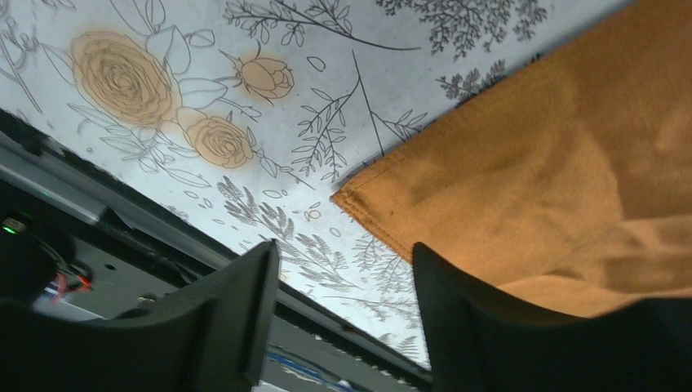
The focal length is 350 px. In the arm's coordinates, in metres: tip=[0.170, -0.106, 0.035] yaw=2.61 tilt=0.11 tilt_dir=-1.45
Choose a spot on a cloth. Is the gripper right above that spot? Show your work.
Cloth: pixel (537, 187)
Spot straight below the gripper: (347, 199)
Offset right in the picture ~ 0.085 m
Offset up in the picture ~ 0.014 m
Picture right, in the arm's axes = (cos(yaw), sin(yaw)) = (cos(2.61), sin(2.61)) = (-0.862, 0.507)
Picture up, in the arm's axes = (-sin(yaw), cos(yaw)) = (-0.507, -0.862)
Move = offset right * picture right + offset up * picture up = 0.085 * (-0.862, 0.507) + 0.014 * (-0.507, -0.862) = (-0.080, 0.031) m
Target = tip + move = (0.170, -0.106) + (-0.080, 0.031) = (0.090, -0.075) m
Distance to move = sqrt((-0.080)**2 + 0.031**2) = 0.086 m
Lined up (within 0.02 m)? 0.086 >= 0.02, so no
